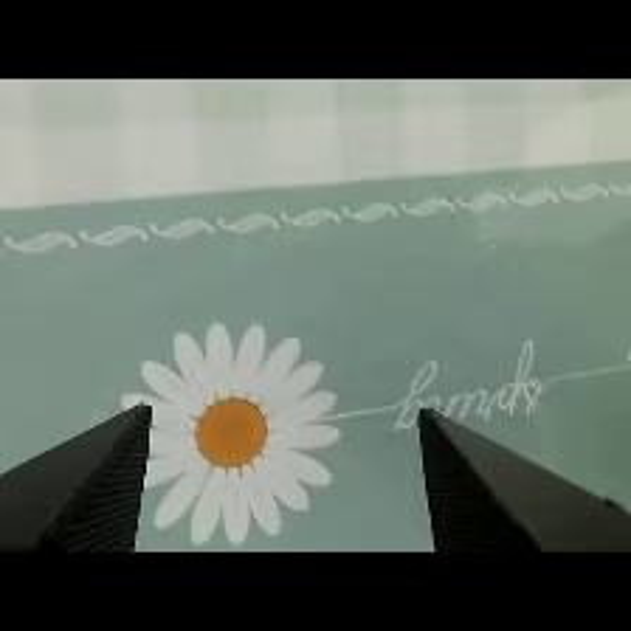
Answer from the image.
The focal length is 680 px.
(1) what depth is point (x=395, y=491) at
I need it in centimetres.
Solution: about 38.8cm
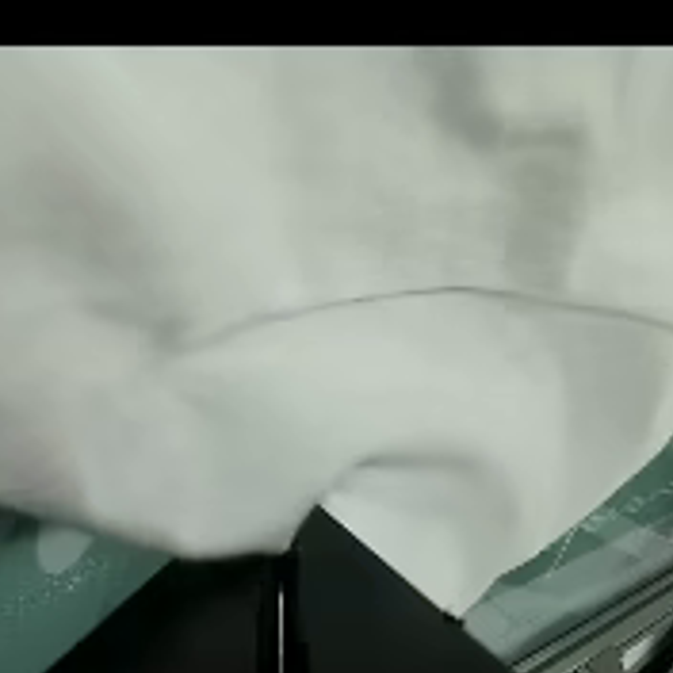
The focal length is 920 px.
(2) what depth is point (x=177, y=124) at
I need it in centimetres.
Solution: about 12.8cm
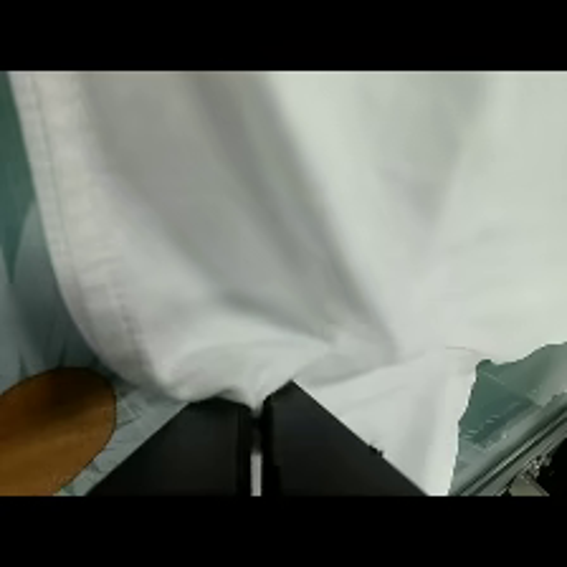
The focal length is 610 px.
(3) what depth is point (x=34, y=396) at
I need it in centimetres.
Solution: about 13.1cm
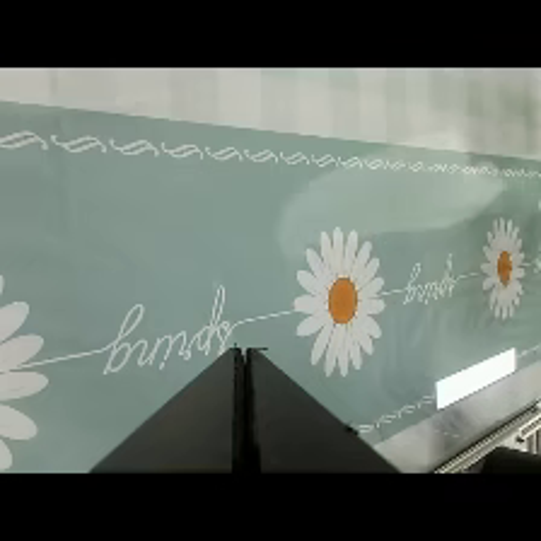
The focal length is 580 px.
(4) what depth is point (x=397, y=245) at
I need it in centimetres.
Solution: about 52.7cm
